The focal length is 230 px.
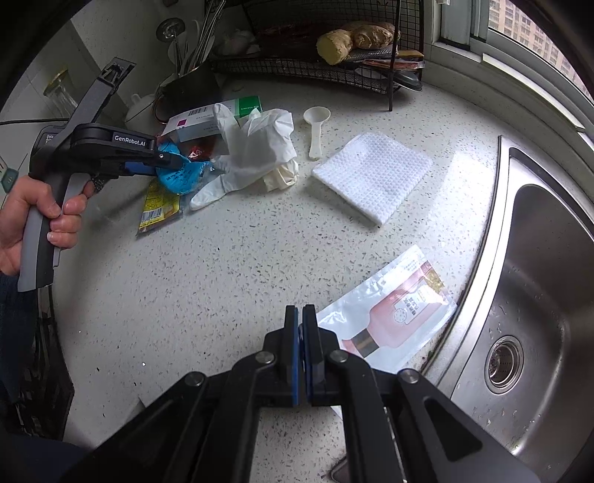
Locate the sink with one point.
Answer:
[538,297]

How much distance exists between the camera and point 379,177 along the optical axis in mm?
171

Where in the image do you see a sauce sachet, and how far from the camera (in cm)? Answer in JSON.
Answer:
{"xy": [394, 316], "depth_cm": 13.2}

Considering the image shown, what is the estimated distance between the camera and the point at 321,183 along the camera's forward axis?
0.603ft

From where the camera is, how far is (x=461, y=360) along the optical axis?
0.11 meters

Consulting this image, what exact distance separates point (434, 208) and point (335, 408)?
0.16 meters

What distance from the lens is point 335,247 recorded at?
0.16m

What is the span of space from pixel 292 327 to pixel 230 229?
11.3 centimetres

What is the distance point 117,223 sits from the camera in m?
0.23

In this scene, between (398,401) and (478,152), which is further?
(478,152)

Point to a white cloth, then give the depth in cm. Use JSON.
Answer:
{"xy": [375, 175], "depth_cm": 17.3}

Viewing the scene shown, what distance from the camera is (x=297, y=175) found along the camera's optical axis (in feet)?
0.62

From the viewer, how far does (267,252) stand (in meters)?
0.17

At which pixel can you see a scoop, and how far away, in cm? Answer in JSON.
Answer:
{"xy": [316, 126], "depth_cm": 20.7}

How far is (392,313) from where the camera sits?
0.13 metres

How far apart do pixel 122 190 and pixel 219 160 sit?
0.19m

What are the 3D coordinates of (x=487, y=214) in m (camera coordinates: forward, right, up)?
(0.146, 0.164, 0.033)

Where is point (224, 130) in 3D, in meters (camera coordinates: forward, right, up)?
(0.204, -0.079, 0.128)

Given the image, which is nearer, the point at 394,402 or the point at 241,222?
the point at 394,402

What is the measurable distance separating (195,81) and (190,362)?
0.34 meters

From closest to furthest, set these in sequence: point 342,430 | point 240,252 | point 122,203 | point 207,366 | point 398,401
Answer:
point 398,401 → point 342,430 → point 207,366 → point 240,252 → point 122,203
